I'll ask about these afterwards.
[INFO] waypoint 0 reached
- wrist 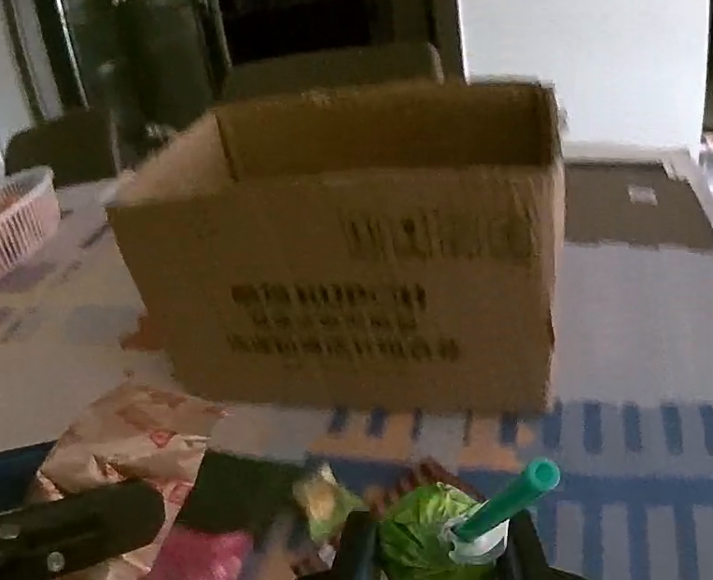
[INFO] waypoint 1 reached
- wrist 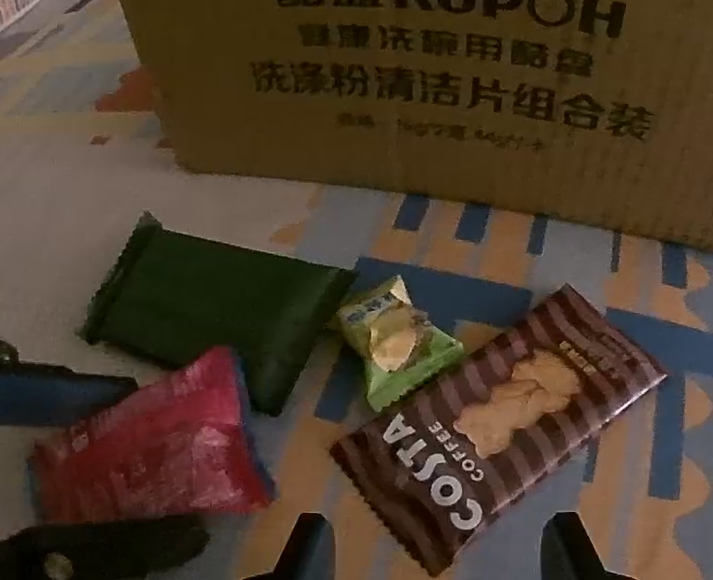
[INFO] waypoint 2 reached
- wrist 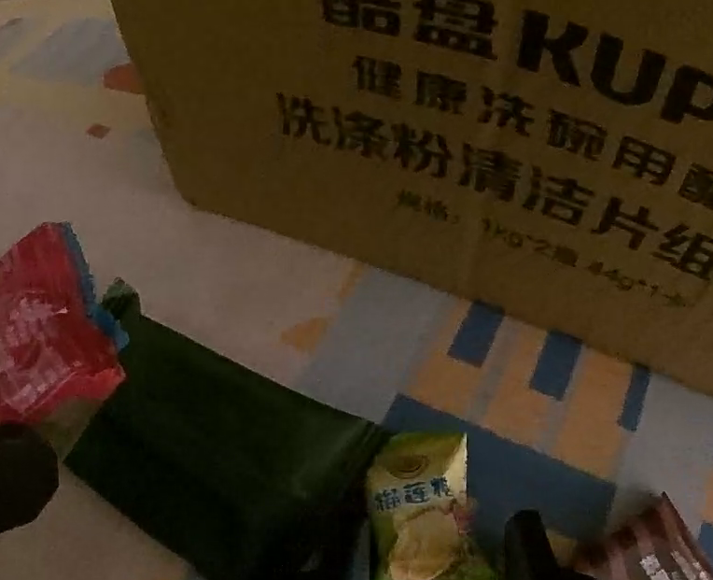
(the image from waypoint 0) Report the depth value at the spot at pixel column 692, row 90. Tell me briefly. Approximately 1184 mm.
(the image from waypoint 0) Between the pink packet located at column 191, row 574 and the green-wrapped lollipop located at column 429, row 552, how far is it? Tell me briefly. Best guess: 194 mm.
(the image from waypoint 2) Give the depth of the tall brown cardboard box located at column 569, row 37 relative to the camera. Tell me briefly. I'd estimate 82 mm.
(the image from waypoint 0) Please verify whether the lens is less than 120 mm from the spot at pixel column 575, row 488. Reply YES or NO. NO.
